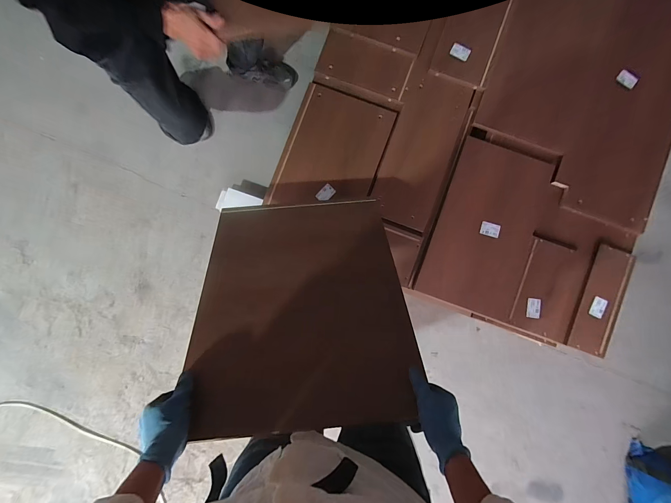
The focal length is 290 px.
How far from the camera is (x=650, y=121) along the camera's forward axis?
0.96 metres

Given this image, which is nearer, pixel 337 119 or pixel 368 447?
pixel 368 447

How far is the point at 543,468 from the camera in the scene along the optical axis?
1275 mm

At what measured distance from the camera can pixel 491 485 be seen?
49.00 inches

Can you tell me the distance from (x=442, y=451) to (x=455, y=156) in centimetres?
88.2

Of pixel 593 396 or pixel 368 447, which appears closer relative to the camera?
pixel 368 447

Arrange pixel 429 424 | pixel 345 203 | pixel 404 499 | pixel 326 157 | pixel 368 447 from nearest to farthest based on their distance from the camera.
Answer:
1. pixel 404 499
2. pixel 429 424
3. pixel 368 447
4. pixel 345 203
5. pixel 326 157

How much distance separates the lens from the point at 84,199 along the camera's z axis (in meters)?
1.31

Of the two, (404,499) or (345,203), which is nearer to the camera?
(404,499)

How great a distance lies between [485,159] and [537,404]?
1113 mm

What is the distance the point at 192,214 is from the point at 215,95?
55.3cm

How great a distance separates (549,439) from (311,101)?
1.73m

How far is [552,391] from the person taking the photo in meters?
1.29

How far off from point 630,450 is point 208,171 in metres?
2.24

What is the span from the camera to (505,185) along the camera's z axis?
95.8 centimetres

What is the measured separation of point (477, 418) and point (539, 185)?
39.08 inches

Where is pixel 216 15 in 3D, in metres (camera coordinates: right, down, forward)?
(-0.243, -0.482, 0.596)

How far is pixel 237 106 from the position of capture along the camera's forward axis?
1.31 meters

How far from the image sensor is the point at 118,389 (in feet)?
4.16

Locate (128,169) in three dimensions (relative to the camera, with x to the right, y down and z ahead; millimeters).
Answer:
(-945, -372, 1332)

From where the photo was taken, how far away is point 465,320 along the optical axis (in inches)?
50.26

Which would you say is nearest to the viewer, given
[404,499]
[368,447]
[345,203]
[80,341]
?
[404,499]

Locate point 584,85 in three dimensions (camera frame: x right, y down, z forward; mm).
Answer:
(863, -576, 1015)
